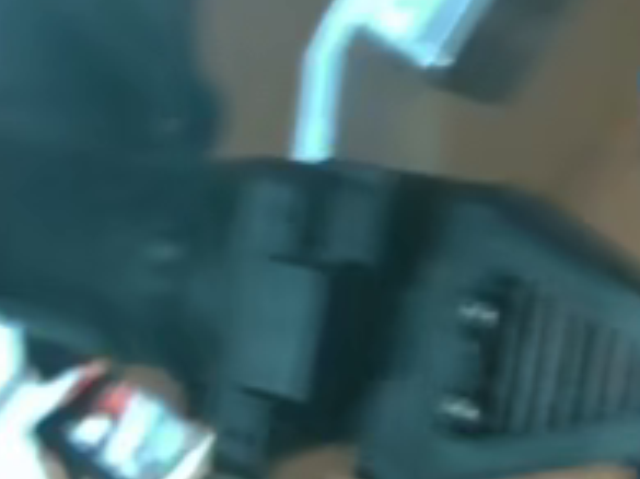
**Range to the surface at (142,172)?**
The image puts the surface at (142,172) at a depth of 27.1 centimeters.

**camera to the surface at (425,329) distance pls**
From where the picture was taken, the surface at (425,329) is about 22.3 centimeters away.

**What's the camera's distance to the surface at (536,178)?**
In camera coordinates, the surface at (536,178) has a depth of 91.4 centimeters.

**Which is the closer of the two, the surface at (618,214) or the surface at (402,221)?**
Of the surface at (618,214) and the surface at (402,221), the shallower in depth is the surface at (402,221).

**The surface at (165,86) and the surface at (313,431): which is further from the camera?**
From the camera's viewpoint, the farther of the surface at (165,86) and the surface at (313,431) is the surface at (165,86).

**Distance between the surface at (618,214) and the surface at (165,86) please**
A straight line from the surface at (618,214) to the surface at (165,86) would be 54.3 centimeters long.

